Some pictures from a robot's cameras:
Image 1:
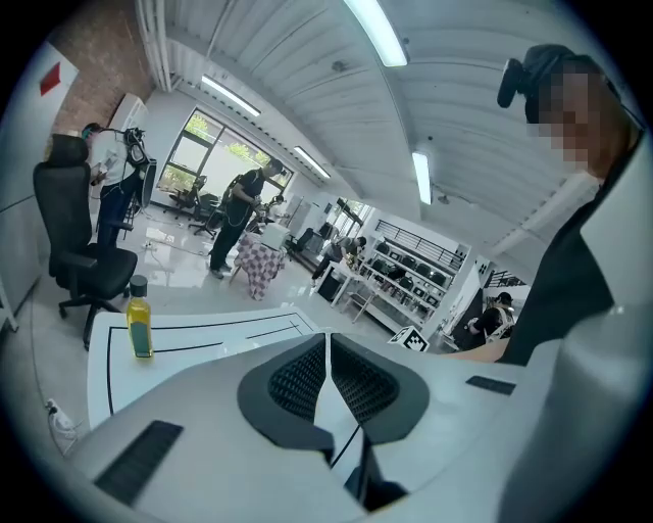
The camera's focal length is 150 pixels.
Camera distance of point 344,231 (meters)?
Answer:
5.2 m
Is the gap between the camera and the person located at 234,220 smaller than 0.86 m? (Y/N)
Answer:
N
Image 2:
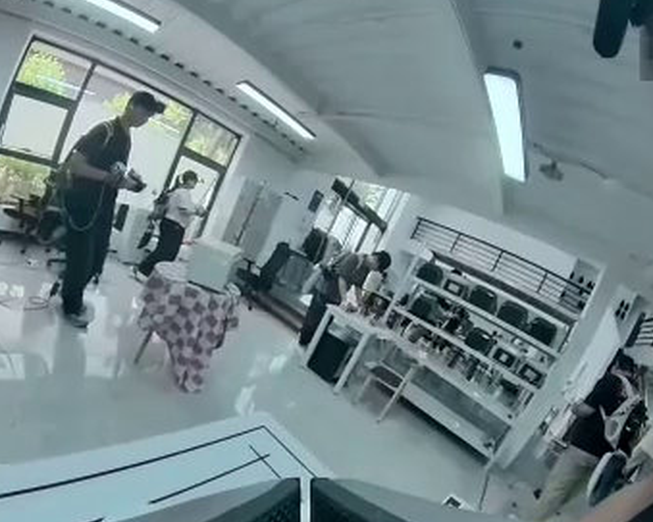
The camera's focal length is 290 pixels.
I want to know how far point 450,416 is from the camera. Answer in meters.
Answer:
3.2 m
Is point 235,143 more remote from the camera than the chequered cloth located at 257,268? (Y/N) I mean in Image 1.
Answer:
Y
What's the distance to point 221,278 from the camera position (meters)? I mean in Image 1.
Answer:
2.0 m
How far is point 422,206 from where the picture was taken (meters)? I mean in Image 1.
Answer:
3.3 m
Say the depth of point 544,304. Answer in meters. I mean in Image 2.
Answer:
3.2 m
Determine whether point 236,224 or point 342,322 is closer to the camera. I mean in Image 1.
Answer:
point 236,224
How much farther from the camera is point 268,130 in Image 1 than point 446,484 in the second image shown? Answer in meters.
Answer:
1.3 m
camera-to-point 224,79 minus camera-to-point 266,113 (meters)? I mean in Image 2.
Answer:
-0.8 m
